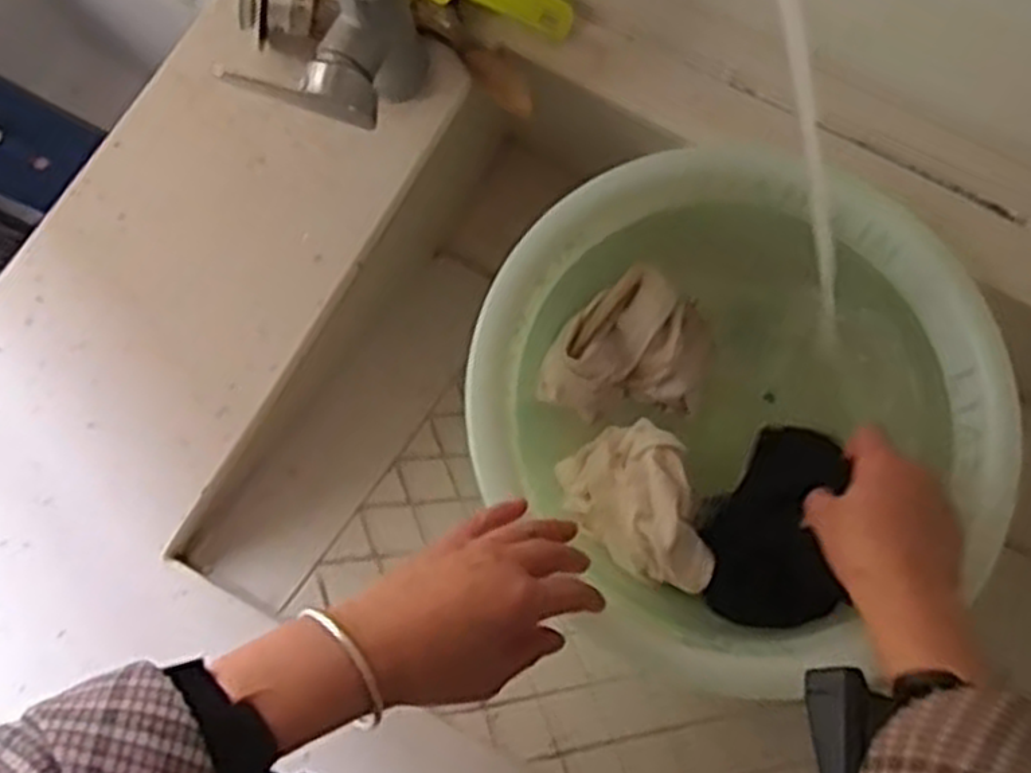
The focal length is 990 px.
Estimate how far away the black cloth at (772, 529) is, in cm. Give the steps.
Edges: (774, 427), (774, 631)
Actual span ~ 12.5 cm
Span in pixels = 631 - 427 = 204 px
Distance = focal length * actual span / span in pixels = 990 * 12.5 / 204 = 60.7 cm
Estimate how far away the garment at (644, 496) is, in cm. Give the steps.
Edges: (644, 418), (692, 596)
Actual span ~ 11.8 cm
Span in pixels = sqrt((692 - 644)**2 + (596 - 418)**2) = 184 px
Distance = focal length * actual span / span in pixels = 990 * 11.8 / 184 = 63.5 cm
